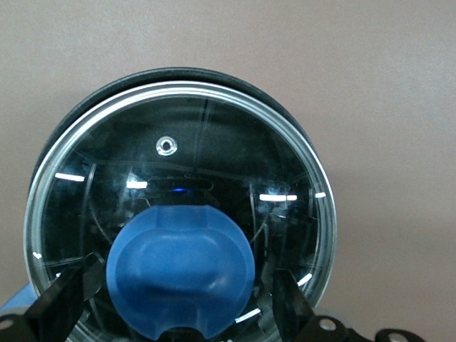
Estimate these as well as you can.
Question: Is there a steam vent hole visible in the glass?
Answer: Yes, there is a small metal-rimmed hole in the glass.

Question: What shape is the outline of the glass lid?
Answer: Round

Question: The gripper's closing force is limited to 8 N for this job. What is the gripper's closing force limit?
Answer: 8 N

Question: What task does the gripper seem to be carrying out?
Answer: It seems to be grasping or placing a pot lid by its handle.

